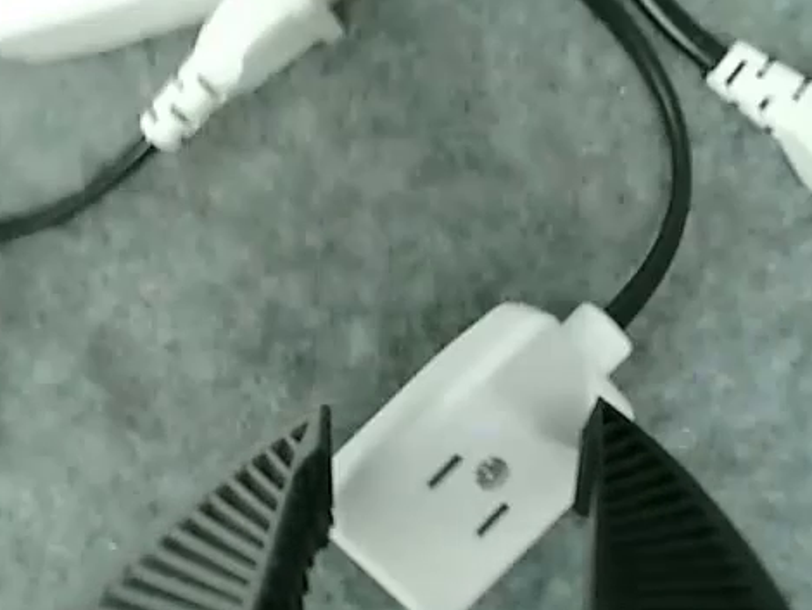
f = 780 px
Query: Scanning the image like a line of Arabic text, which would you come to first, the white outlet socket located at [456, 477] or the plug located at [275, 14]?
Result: the white outlet socket
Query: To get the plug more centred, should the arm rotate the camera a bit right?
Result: no
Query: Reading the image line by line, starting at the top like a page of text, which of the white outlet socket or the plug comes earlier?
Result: the plug
